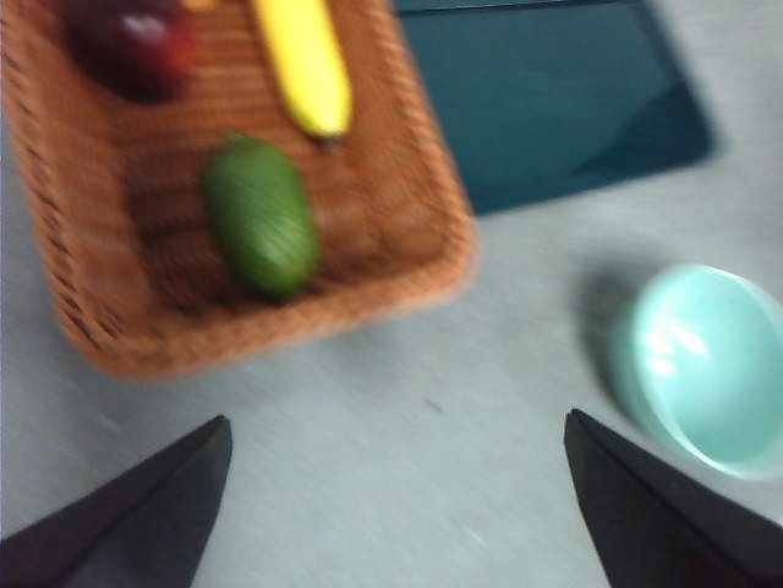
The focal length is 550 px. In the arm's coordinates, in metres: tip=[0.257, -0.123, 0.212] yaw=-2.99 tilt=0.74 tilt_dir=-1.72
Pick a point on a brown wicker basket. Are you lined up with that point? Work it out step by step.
Brown wicker basket: at (268, 331)
Going straight down, the gripper lands at: (310, 468)
Error right in the image ≈ -0.029 m
Error up in the image ≈ 0.055 m
Image right, in the arm's axes = (cos(yaw), sin(yaw)) = (cos(-2.99), sin(-2.99)) = (-0.989, -0.151)
Image up, in the arm's axes = (-sin(yaw), cos(yaw)) = (0.151, -0.989)
Move = error right × image right + error up × image up = -0.029 × (-0.989, -0.151) + 0.055 × (0.151, -0.989) = (0.037, -0.050) m
Target = tip + move = (0.257, -0.123) + (0.037, -0.050) = (0.294, -0.173) m
Distance to move = √(0.037² + (-0.050)²) = 0.062 m
Lined up (within 0.02 m)? 0.062 ≥ 0.02, so no
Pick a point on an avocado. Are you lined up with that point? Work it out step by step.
Avocado: at (258, 216)
Going straight down, the gripper lands at: (310, 468)
Error right in the image ≈ -0.038 m
Error up in the image ≈ 0.110 m
Image right, in the arm's axes = (cos(yaw), sin(yaw)) = (cos(-2.99), sin(-2.99)) = (-0.989, -0.151)
Image up, in the arm's axes = (-sin(yaw), cos(yaw)) = (0.151, -0.989)
Move = error right × image right + error up × image up = -0.038 × (-0.989, -0.151) + 0.110 × (0.151, -0.989) = (0.054, -0.103) m
Target = tip + move = (0.257, -0.123) + (0.054, -0.103) = (0.311, -0.226) m
Distance to move = √(0.054² + (-0.103)²) = 0.116 m
Lined up (within 0.02 m)? 0.116 ≥ 0.02, so no
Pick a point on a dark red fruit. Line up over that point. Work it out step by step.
Dark red fruit: at (133, 47)
Going straight down, the gripper lands at: (310, 468)
Error right in the image ≈ -0.102 m
Error up in the image ≈ 0.189 m
Image right, in the arm's axes = (cos(yaw), sin(yaw)) = (cos(-2.99), sin(-2.99)) = (-0.989, -0.151)
Image up, in the arm's axes = (-sin(yaw), cos(yaw)) = (0.151, -0.989)
Move = error right × image right + error up × image up = -0.102 × (-0.989, -0.151) + 0.189 × (0.151, -0.989) = (0.129, -0.172) m
Target = tip + move = (0.257, -0.123) + (0.129, -0.172) = (0.386, -0.295) m
Distance to move = √(0.129² + (-0.172)²) = 0.215 m
Already lined up (within 0.02 m)? 0.215 ≥ 0.02, so no
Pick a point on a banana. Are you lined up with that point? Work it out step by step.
Banana: at (302, 63)
Going straight down, the gripper lands at: (310, 468)
Error right in the image ≈ -0.021 m
Error up in the image ≈ 0.211 m
Image right, in the arm's axes = (cos(yaw), sin(yaw)) = (cos(-2.99), sin(-2.99)) = (-0.989, -0.151)
Image up, in the arm's axes = (-sin(yaw), cos(yaw)) = (0.151, -0.989)
Move = error right × image right + error up × image up = -0.021 × (-0.989, -0.151) + 0.211 × (0.151, -0.989) = (0.053, -0.206) m
Target = tip + move = (0.257, -0.123) + (0.053, -0.206) = (0.310, -0.329) m
Distance to move = √(0.053² + (-0.206)²) = 0.213 m
Lined up (within 0.02 m)? 0.213 ≥ 0.02, so no
